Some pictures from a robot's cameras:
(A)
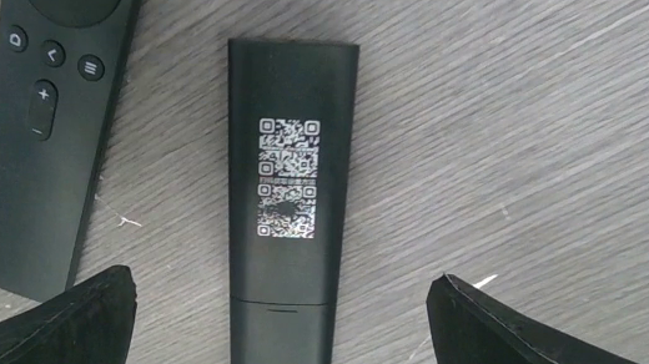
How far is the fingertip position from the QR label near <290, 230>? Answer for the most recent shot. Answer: 0.036 metres.
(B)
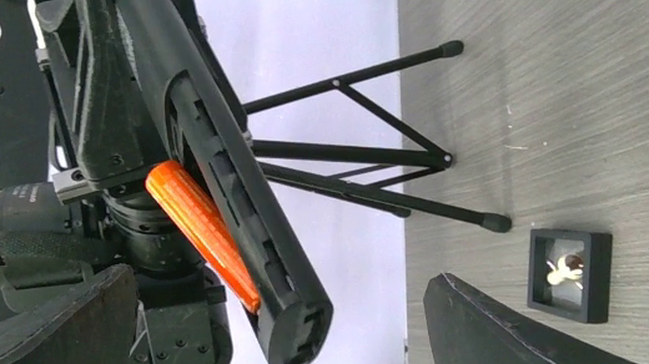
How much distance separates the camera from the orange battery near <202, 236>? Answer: 0.122 metres.
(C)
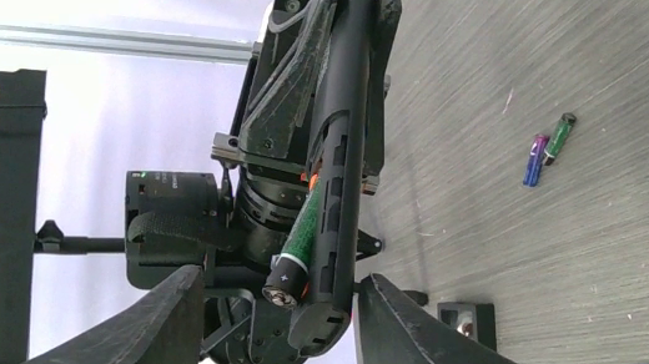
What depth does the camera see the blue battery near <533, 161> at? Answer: 0.440 metres.
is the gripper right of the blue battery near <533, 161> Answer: No.
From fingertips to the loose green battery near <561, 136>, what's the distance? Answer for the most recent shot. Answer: 0.348 metres.
